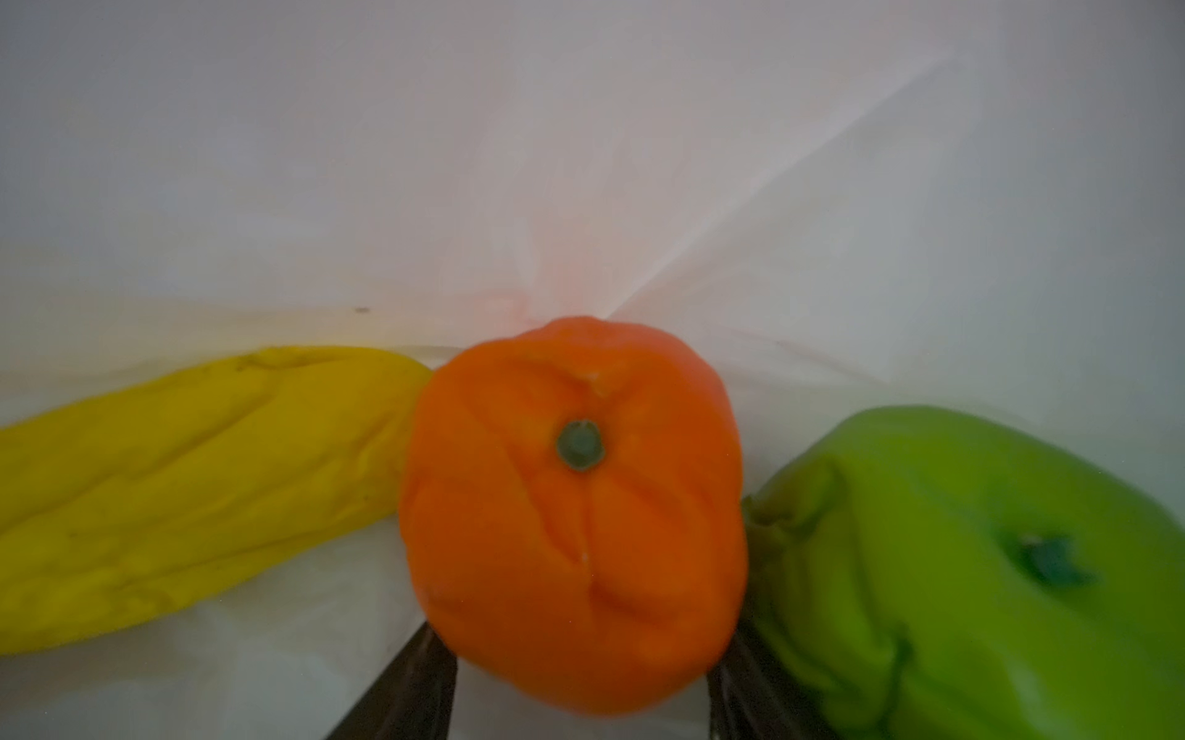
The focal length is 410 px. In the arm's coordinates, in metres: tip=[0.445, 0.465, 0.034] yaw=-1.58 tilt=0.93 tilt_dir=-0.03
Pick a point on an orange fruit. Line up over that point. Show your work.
Orange fruit: at (577, 512)
Where the gripper would land: (576, 629)
Error right in the picture ≈ 0.000 m
Error up in the picture ≈ 0.017 m
Picture right, in the arm's axes = (cos(yaw), sin(yaw)) = (cos(-1.58), sin(-1.58)) = (-0.009, -1.000)
Picture up, in the arm's axes = (-sin(yaw), cos(yaw)) = (1.000, -0.009)
Move = error right × picture right + error up × picture up = 0.000 × (-0.009, -1.000) + 0.017 × (1.000, -0.009) = (0.017, 0.000) m
Target = tip + move = (0.445, 0.465) + (0.017, 0.000) = (0.462, 0.465) m
Length of the move = √(0.017² + 0.000²) = 0.017 m
Lined up to begin with (within 0.02 m)? 0.017 < 0.02, so yes
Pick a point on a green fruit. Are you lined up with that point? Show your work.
Green fruit: at (961, 577)
Where the gripper would land: (576, 629)
Error right in the picture ≈ 0.058 m
Error up in the picture ≈ 0.008 m
Picture right, in the arm's axes = (cos(yaw), sin(yaw)) = (cos(-1.58), sin(-1.58)) = (-0.009, -1.000)
Picture up, in the arm's axes = (-sin(yaw), cos(yaw)) = (1.000, -0.009)
Move = error right × picture right + error up × picture up = 0.058 × (-0.009, -1.000) + 0.008 × (1.000, -0.009) = (0.007, -0.058) m
Target = tip + move = (0.445, 0.465) + (0.007, -0.058) = (0.452, 0.407) m
Length of the move = √(0.007² + (-0.058)²) = 0.058 m
Lined up (within 0.02 m)? 0.058 ≥ 0.02, so no
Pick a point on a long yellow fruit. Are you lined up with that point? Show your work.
Long yellow fruit: at (192, 488)
Where the gripper would land: (576, 629)
Error right in the picture ≈ -0.082 m
Error up in the picture ≈ 0.026 m
Picture right, in the arm's axes = (cos(yaw), sin(yaw)) = (cos(-1.58), sin(-1.58)) = (-0.009, -1.000)
Picture up, in the arm's axes = (-sin(yaw), cos(yaw)) = (1.000, -0.009)
Move = error right × picture right + error up × picture up = -0.082 × (-0.009, -1.000) + 0.026 × (1.000, -0.009) = (0.027, 0.082) m
Target = tip + move = (0.445, 0.465) + (0.027, 0.082) = (0.472, 0.547) m
Length of the move = √(0.027² + 0.082²) = 0.086 m
Lined up (within 0.02 m)? 0.086 ≥ 0.02, so no
